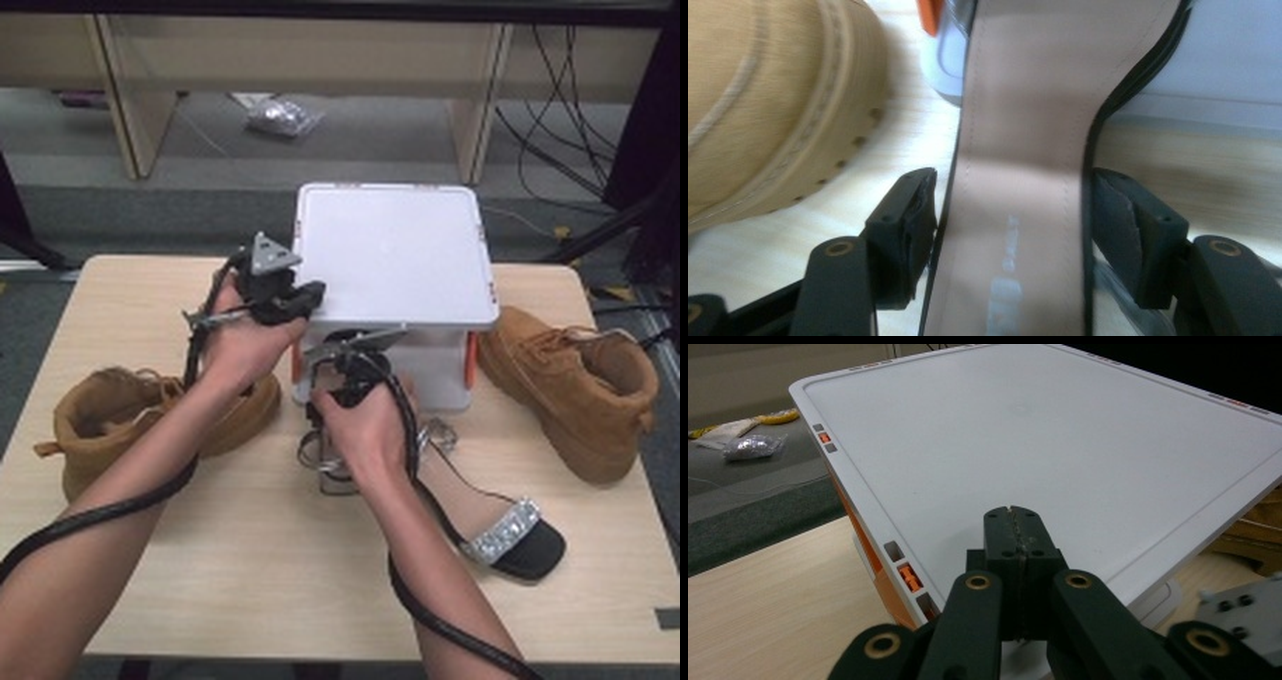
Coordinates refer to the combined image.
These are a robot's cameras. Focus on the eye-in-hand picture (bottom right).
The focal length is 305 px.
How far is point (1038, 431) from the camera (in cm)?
17.7
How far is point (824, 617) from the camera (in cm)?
27.2
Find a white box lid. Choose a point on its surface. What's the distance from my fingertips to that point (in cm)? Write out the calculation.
Where the fingertips would meet: pixel (1010, 532), depth: about 11.4 cm
White box lid: pixel (1053, 449), depth: about 16.4 cm
Ahead = object depth - fingertip depth = 16.4 - 11.4 = 5.0 cm
Right of the fingertips: about 2.7 cm
Down from the fingertips: about -4.1 cm
Straight-line distance = sqrt(ahead^2 + right^2 + down^2) = sqrt(5.0^2 + 2.7^2 + (-4.1)^2) = 7.0 cm
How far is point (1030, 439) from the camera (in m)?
0.170
